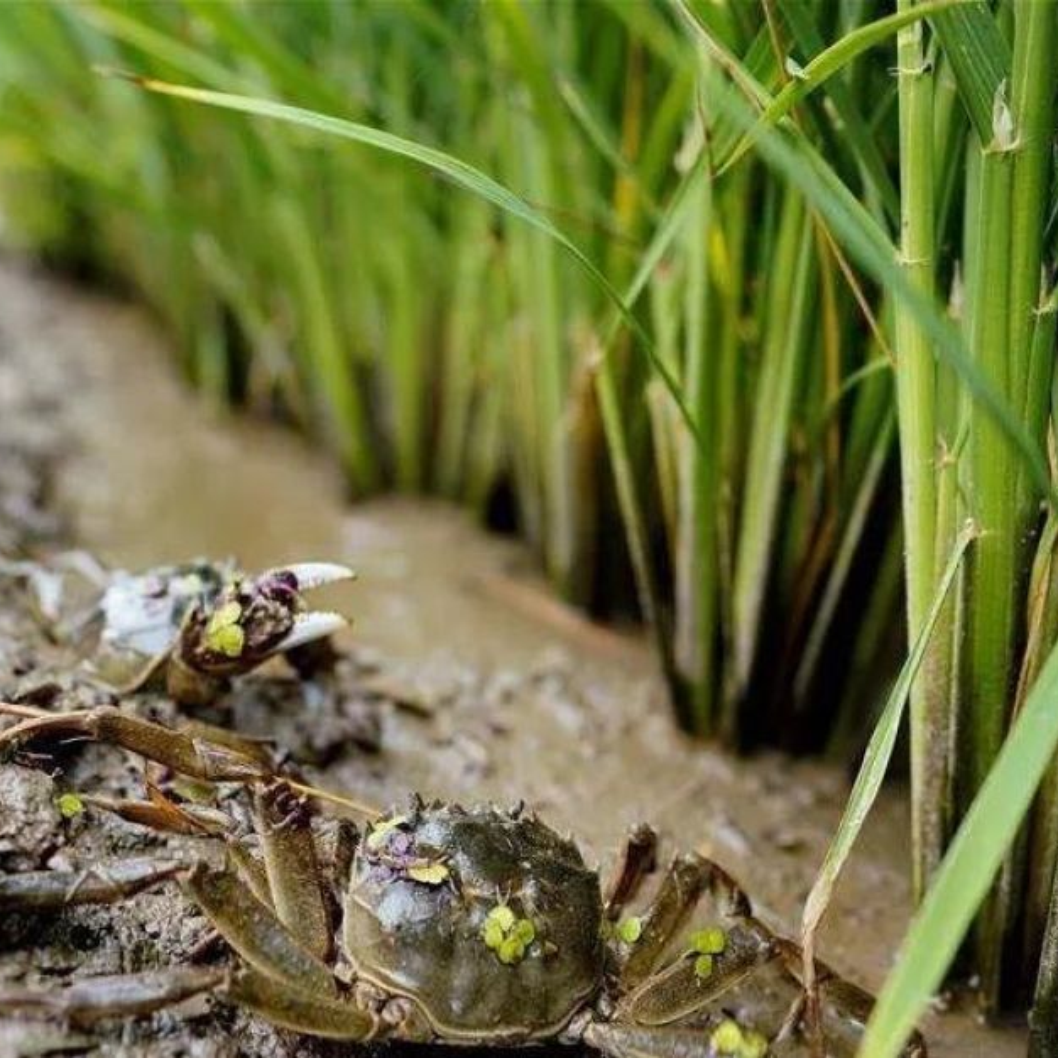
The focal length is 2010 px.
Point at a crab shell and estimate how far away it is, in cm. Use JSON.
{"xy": [455, 923], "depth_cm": 46.6}
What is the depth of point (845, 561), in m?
0.560
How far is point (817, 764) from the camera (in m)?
0.605
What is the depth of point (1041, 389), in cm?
44.1
